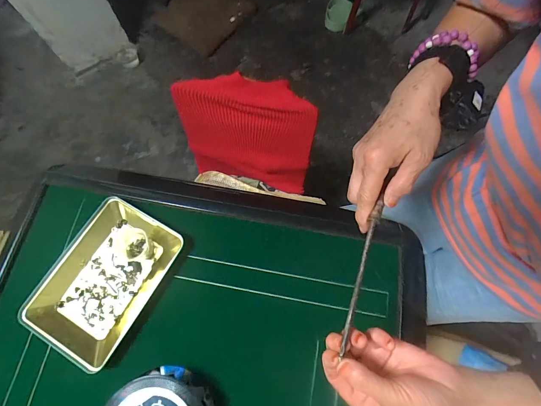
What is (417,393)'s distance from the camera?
0.863 ft

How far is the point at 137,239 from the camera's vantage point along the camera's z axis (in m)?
0.63

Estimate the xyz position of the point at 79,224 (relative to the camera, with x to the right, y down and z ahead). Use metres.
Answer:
(-0.476, 0.053, 0.718)

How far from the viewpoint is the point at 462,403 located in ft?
0.87

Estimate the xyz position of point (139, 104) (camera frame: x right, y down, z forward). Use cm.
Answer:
(-72.5, -54.6, 159.7)

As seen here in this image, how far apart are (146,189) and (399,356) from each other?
60.5 centimetres

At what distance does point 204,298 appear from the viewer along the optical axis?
2.114ft

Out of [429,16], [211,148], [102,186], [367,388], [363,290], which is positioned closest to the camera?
[367,388]

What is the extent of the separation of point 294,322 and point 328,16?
191.6 cm

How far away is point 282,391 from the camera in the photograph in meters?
0.66

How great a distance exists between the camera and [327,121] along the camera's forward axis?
1658 mm

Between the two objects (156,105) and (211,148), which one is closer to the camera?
(211,148)

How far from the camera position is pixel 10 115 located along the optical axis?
5.299 ft

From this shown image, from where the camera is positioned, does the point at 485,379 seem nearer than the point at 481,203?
Yes

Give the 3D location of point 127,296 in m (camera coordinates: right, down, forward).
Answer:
(-0.299, 0.195, 0.605)

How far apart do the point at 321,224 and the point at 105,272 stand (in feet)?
1.58

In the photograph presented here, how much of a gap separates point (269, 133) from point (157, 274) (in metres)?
0.44

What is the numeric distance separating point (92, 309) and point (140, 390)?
0.670 ft

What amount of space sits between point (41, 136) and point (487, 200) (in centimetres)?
187.1

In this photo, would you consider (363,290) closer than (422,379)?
No

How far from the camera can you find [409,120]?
1.006 feet

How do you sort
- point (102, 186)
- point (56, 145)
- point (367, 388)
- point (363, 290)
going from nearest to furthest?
point (367, 388) → point (363, 290) → point (102, 186) → point (56, 145)

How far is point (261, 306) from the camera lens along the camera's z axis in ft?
2.15
